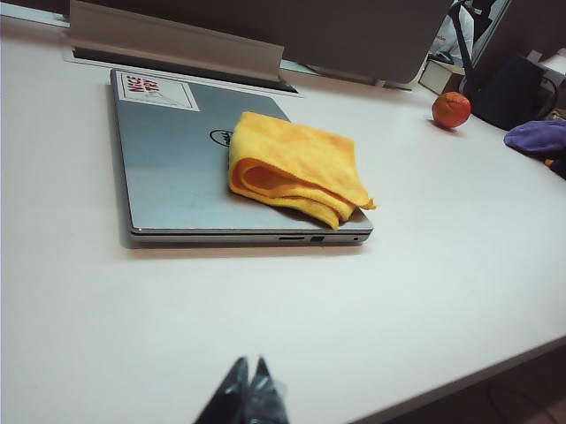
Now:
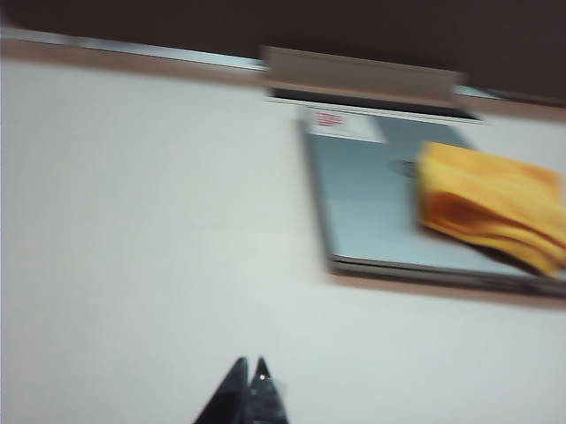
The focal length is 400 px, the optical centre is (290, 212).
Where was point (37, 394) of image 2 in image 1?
out of view
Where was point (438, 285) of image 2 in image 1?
[244, 247]
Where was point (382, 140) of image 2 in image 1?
[200, 108]
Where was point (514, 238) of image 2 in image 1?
[309, 197]
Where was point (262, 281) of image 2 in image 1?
[46, 263]
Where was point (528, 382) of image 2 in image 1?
[316, 322]
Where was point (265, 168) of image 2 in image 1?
[60, 137]
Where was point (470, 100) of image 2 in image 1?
[290, 73]
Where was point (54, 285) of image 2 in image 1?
out of view
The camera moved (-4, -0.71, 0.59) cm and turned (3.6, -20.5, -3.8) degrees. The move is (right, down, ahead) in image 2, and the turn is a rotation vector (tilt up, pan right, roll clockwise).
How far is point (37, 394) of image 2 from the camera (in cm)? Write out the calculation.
In image 1: out of view, so can't triangulate
Estimated depth ≈ 21.2 cm
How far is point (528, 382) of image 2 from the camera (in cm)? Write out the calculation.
In image 1: (316, 322)
Lens distortion: small
Corrected for the turn = (316, 322) rotated by (-3.6, 20.5, 3.8) degrees = (463, 368)
Shift in x = 463 - 528 = -65 px
Pixels from centre = 463 - 290 = 173 px
Depth = (focal length * move right - pixels from centre * move ahead) / shift = (400 * (-4) - 173 * 0.59) / (-65) = (-1600 - 102.07) / (-65) = -1702.07 / (-65) = 26.2 cm
